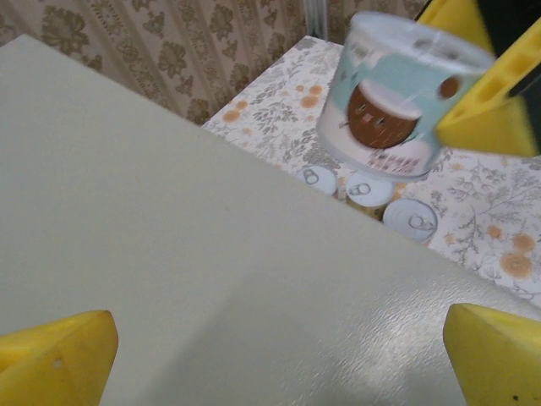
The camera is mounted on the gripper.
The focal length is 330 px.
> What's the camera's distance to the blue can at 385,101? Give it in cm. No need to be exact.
It's roughly 15 cm from the lens.
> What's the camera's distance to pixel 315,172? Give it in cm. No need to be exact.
It's roughly 55 cm from the lens.
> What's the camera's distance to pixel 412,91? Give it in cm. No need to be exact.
It's roughly 15 cm from the lens.
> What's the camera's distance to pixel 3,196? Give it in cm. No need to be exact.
It's roughly 23 cm from the lens.
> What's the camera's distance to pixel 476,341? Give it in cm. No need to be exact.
It's roughly 8 cm from the lens.
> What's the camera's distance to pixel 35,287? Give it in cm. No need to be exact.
It's roughly 18 cm from the lens.
